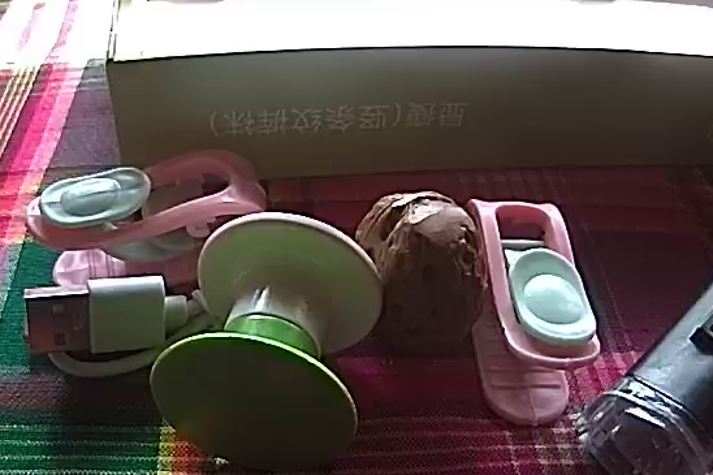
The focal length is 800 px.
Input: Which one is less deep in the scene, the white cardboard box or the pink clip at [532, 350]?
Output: the pink clip
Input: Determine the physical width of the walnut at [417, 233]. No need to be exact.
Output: 2 cm
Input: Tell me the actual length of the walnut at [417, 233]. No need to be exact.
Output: 3 cm
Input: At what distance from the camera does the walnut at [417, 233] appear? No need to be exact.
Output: 14 cm
